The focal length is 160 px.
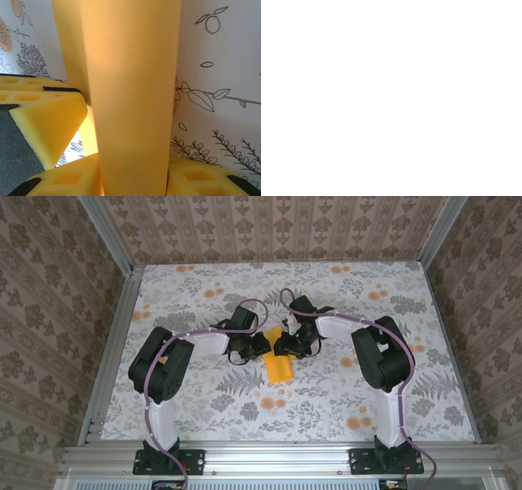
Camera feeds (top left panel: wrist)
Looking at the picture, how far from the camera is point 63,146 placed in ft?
0.264

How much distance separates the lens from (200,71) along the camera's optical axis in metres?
0.061

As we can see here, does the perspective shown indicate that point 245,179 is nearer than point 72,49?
Yes

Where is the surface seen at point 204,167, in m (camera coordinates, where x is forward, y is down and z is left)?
(0.071, 0.031, -0.033)

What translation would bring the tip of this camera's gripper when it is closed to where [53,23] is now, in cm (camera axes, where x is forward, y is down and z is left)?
(0.3, -8.1, 4.9)

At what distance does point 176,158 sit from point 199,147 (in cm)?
1.3

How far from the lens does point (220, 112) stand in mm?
62

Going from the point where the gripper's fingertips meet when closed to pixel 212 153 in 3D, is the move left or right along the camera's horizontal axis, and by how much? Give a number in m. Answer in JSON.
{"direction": "right", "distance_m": 0.035}

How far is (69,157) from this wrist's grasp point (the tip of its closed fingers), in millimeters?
86

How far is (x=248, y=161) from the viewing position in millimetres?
63

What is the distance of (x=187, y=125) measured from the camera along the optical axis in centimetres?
7.2

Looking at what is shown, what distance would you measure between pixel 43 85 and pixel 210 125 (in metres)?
0.093

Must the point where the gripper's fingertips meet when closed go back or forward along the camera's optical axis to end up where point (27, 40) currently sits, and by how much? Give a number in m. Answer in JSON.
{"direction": "forward", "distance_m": 0.025}

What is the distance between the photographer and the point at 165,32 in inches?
1.79

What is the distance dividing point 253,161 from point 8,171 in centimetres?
10.1

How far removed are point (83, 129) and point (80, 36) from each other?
6.6 centimetres

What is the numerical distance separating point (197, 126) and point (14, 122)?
7.5 cm

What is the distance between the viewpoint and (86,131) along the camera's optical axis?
0.118m

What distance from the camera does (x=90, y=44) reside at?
48mm

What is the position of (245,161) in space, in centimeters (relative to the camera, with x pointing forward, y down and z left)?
(6.4, 2.6, -4.6)

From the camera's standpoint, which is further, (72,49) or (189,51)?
(72,49)

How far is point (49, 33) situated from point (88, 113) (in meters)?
0.058

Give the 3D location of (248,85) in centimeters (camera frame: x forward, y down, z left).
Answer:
(5.4, -0.4, -4.0)

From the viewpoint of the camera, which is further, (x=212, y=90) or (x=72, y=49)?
(x=72, y=49)

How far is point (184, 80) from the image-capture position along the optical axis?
0.066 m
